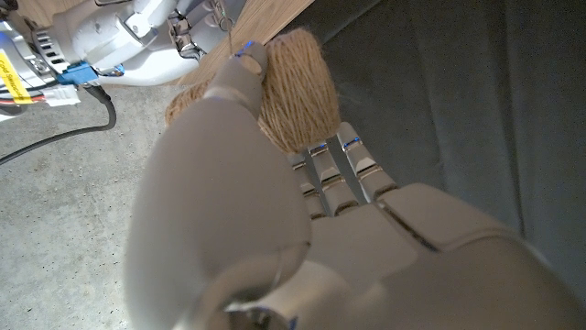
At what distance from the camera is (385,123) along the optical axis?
1.361ft

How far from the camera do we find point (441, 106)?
1.097 ft

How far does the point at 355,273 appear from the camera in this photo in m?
0.053

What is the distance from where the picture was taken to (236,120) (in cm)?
6.2

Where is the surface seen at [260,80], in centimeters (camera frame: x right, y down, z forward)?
(-1.3, -3.9, 9.6)

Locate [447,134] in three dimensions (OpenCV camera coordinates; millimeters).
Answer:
(263, -55, 338)

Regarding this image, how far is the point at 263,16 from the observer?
484mm

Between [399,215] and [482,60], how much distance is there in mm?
356

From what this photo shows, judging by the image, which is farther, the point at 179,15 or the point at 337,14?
the point at 337,14

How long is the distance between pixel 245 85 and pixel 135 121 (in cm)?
82.6

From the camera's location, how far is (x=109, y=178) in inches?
26.13

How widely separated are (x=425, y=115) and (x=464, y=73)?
7.3cm

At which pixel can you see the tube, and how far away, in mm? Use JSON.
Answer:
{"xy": [293, 87], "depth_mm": 106}

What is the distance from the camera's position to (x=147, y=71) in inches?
8.05

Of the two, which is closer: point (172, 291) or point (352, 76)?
point (172, 291)

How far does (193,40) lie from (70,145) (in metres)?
0.685

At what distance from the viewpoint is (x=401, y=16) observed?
346mm

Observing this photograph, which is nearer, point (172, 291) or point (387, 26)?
point (172, 291)
